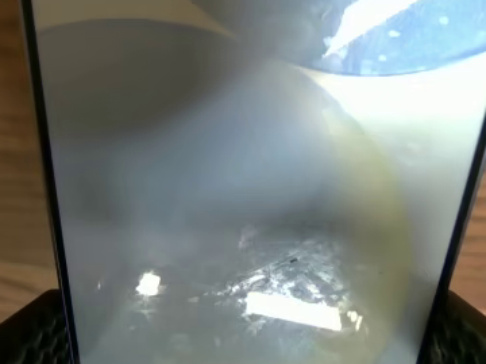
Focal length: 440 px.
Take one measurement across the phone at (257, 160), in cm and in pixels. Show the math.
Actual span ≈ 7.5 cm
Opposite edges: (43, 160), (483, 160)
Apparent span = 483 - 43 = 440 px
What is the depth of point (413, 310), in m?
0.084
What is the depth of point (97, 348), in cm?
9.1
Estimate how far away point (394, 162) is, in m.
0.074
